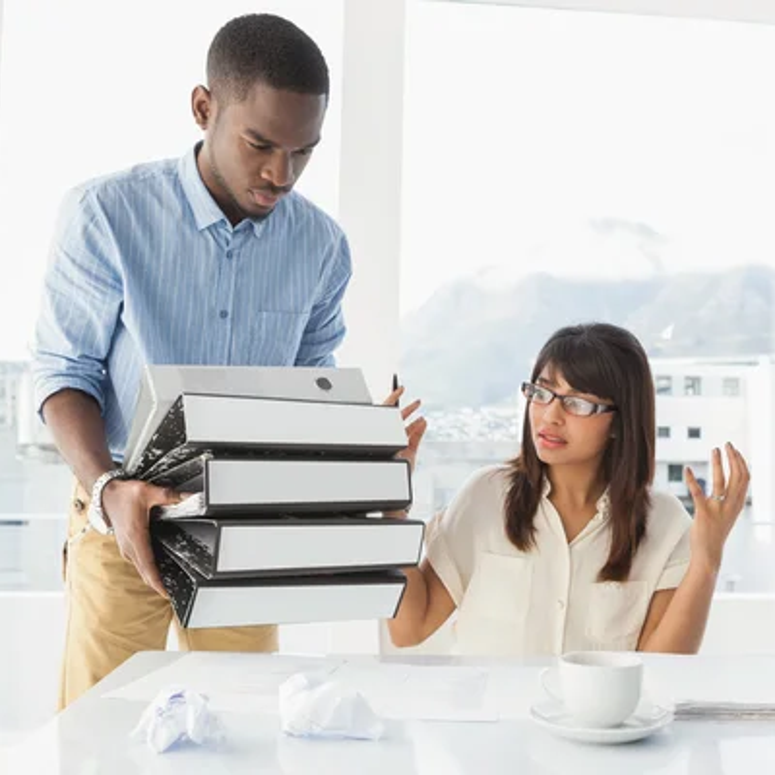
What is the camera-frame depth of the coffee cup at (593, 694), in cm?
100.7
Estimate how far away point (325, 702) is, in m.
1.011
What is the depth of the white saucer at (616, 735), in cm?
102.1
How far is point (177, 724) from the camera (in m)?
0.980
